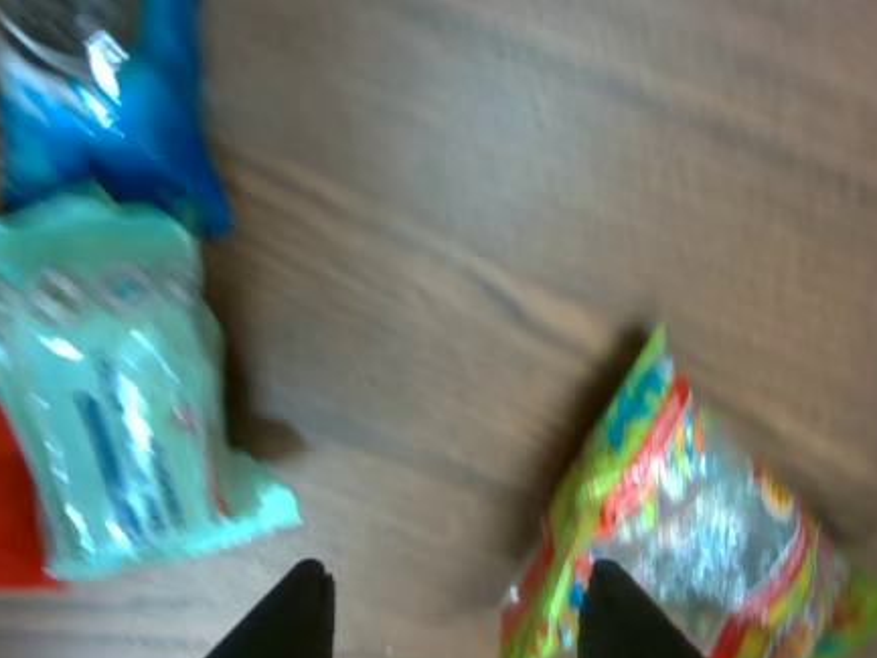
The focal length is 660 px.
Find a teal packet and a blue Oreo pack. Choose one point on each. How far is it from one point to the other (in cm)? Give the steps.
Teal packet: pixel (69, 278), depth ≈ 16.3 cm
Blue Oreo pack: pixel (96, 65), depth ≈ 15.9 cm
Difference across the image ≈ 5.2 cm
Depth difference = 16.3 - 15.9 = 0.4 cm
Straight-line distance = √(difference across the image² + depth difference²) = √(5.2² + 0.4²) = 5.2 cm
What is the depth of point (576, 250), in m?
0.230
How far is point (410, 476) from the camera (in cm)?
24.8
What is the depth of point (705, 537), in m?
0.234
